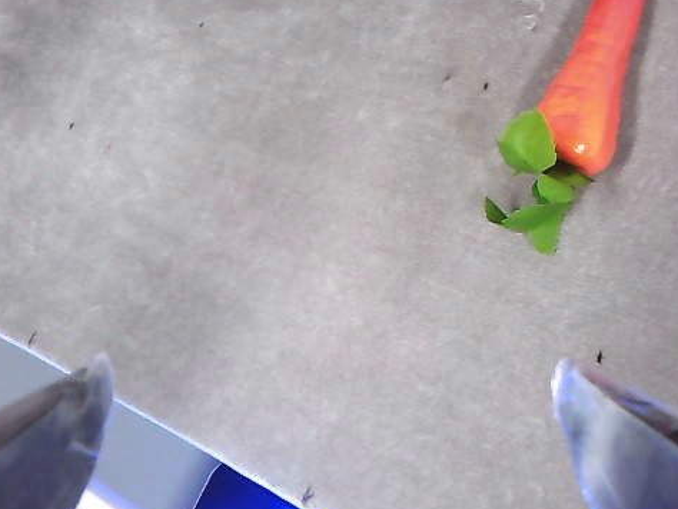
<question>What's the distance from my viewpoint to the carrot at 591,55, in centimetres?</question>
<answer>32.9 centimetres</answer>
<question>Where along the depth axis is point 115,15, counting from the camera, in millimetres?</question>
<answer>501 millimetres</answer>
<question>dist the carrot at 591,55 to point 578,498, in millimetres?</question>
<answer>217 millimetres</answer>
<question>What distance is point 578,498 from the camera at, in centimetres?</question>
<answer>29.9 centimetres</answer>
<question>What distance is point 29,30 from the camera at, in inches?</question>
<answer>20.8 inches</answer>
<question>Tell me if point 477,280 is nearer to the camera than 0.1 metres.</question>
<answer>No</answer>
